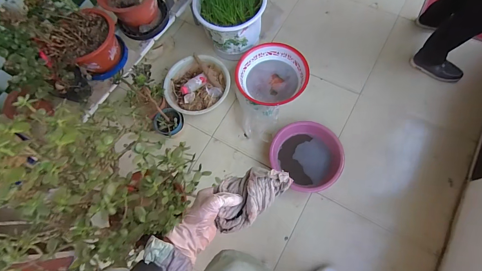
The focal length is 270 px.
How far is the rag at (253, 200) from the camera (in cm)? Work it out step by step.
Edges: (220, 232), (283, 171)
True size ≈ 14.7 cm
Size in pixels = √((283 - 220)² + (232 - 171)²) = 88 px
Distance from the camera = focal length · true size / size in pixels = 270 · 14.7 / 88 = 45.1 cm
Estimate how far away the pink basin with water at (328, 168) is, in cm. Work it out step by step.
Edges: (268, 158), (344, 158)
True size ≈ 37.8 cm
Size in pixels = 344 - 268 = 76 px
Distance from the camera = focal length · true size / size in pixels = 270 · 37.8 / 76 = 134.3 cm
